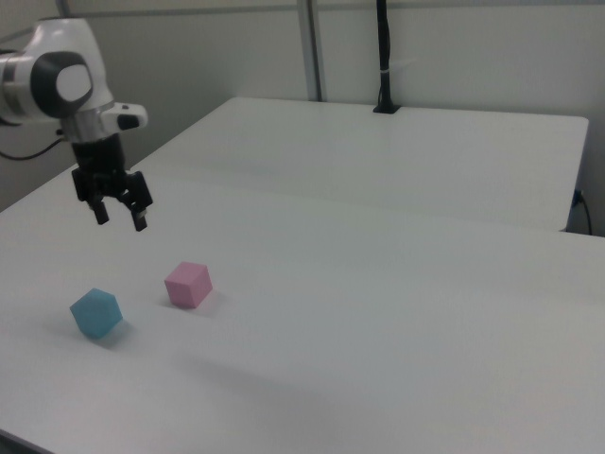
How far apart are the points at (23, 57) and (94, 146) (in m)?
0.17
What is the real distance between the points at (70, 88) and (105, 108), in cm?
9.6
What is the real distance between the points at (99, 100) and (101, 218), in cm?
23.4
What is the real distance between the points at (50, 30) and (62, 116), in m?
0.12
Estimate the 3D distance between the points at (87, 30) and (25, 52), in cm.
10.3
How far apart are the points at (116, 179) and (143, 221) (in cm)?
8.4
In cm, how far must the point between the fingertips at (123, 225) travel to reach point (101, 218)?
4.6
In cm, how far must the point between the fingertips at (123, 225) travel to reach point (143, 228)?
4.9
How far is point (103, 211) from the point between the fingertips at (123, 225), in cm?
4.9
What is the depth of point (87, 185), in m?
1.00
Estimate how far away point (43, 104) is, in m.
0.77
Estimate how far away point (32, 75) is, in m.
0.76
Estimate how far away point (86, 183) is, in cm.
100.1
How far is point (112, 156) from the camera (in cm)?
92.1
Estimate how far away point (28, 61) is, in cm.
76.5
